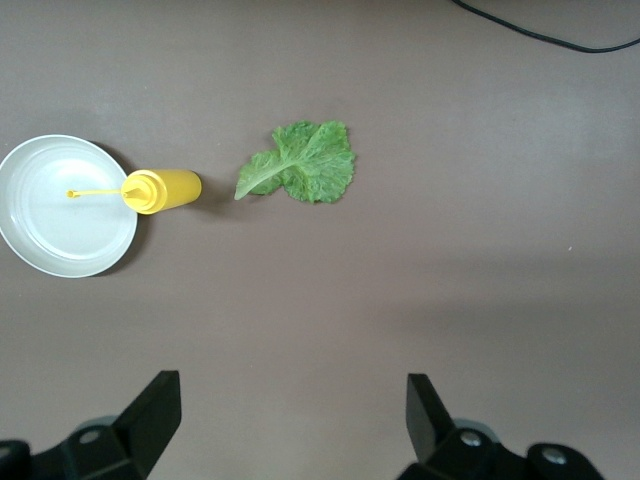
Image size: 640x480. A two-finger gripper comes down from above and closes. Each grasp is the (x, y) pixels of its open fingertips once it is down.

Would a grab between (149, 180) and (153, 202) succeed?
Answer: No

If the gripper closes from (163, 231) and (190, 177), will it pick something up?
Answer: No

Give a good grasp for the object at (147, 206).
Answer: [[147, 160], [155, 221]]

